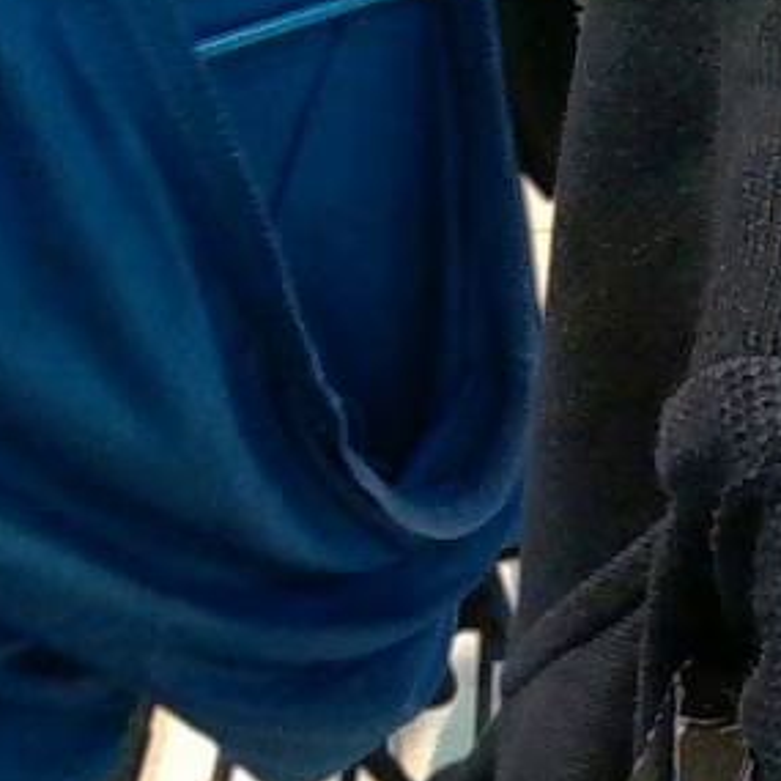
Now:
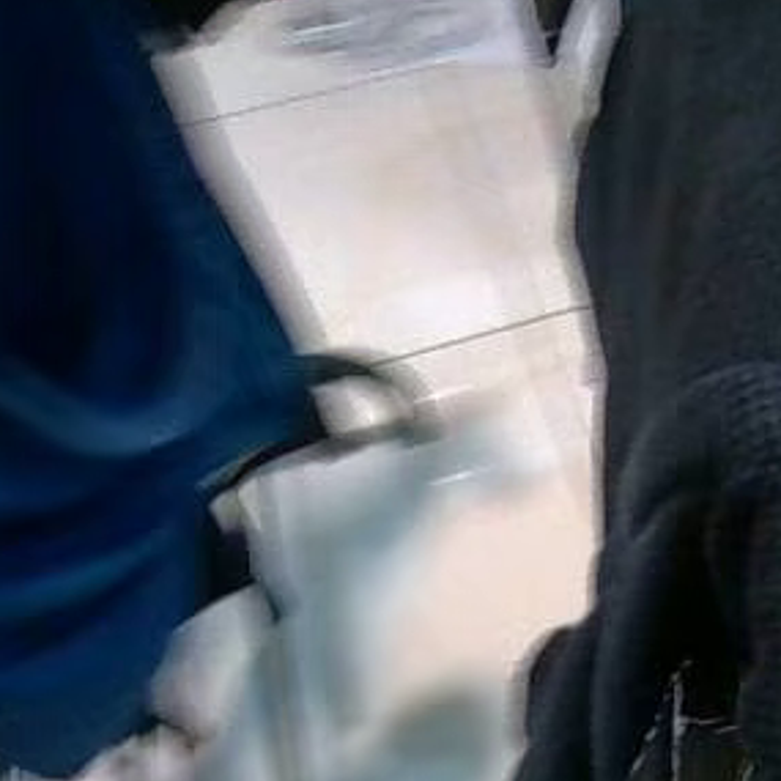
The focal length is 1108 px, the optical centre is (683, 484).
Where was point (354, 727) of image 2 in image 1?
out of view
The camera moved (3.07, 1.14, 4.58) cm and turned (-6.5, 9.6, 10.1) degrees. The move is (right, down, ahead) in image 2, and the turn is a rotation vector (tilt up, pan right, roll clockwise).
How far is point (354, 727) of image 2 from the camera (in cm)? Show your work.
Match in image 1: out of view, so can't triangulate
Depth by eye ≈ 92.3 cm
